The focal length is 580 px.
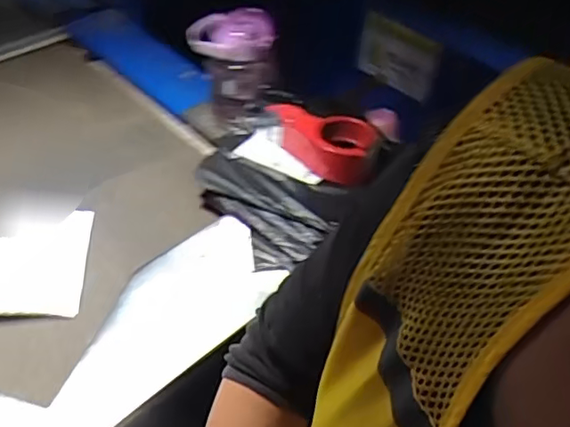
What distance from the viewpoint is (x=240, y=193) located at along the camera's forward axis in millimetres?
782

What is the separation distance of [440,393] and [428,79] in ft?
3.36

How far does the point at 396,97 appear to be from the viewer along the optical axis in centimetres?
118.0

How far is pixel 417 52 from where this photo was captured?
3.963 ft

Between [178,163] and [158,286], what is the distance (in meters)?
0.29

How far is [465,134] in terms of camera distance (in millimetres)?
284

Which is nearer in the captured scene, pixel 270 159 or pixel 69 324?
pixel 69 324

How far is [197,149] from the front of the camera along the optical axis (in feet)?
3.14

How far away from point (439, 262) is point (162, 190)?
67.0 centimetres

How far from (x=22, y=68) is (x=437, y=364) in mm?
999

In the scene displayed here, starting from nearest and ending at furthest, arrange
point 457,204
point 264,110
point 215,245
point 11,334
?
point 457,204 < point 11,334 < point 215,245 < point 264,110

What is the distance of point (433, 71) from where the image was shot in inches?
47.65

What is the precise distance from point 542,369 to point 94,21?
1.19 metres

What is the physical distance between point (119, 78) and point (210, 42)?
27.4 cm

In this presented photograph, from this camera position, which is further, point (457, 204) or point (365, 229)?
point (365, 229)

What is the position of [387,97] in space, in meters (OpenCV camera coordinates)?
(0.209, -0.236, 1.172)

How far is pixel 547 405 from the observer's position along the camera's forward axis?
23.6cm

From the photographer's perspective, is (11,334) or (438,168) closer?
(438,168)

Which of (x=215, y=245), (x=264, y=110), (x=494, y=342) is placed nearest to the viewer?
(x=494, y=342)

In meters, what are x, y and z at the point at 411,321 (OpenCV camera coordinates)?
(0.064, 0.055, 0.296)

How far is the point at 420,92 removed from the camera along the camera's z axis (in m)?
1.21

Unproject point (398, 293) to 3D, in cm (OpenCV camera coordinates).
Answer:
(6.0, 4.2, 30.5)

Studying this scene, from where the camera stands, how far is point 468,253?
0.892 ft
